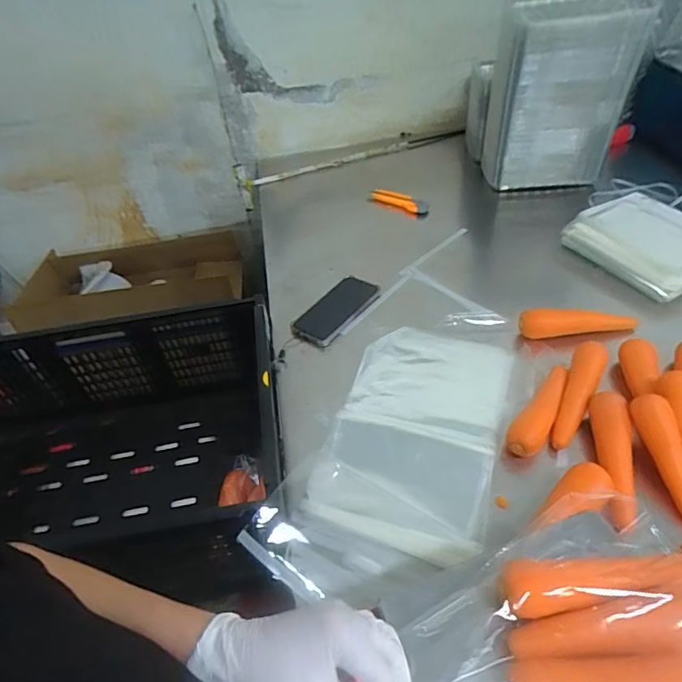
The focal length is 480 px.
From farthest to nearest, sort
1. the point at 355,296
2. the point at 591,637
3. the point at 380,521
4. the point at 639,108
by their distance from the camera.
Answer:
the point at 639,108, the point at 355,296, the point at 380,521, the point at 591,637

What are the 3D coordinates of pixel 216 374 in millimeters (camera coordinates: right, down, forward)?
(-237, 64, 914)

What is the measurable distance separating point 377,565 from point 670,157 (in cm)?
118.2

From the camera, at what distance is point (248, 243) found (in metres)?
1.46

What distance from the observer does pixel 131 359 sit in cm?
86.9

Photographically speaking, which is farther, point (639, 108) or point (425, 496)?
point (639, 108)

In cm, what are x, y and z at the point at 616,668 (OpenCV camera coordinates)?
(19.2, 22.8, 33.5)

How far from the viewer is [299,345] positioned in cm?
79.7

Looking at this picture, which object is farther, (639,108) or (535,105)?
(639,108)

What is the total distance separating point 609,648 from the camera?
34.6cm

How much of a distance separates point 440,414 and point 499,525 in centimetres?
16.3

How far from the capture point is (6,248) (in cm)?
144.3

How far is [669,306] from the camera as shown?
82.5 cm

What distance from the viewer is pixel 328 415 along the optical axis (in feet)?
2.17

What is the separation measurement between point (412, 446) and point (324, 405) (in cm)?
13.8

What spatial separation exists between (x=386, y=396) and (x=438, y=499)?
0.17m

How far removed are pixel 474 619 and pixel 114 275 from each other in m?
1.41

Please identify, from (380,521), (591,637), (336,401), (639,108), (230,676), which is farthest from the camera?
(639,108)

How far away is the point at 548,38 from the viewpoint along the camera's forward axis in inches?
32.60

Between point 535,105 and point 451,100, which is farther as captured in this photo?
point 451,100

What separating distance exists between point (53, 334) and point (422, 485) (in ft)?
2.13

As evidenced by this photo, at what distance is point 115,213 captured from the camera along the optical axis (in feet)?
4.66

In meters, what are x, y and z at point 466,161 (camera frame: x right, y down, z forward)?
(0.325, -0.464, 1.244)
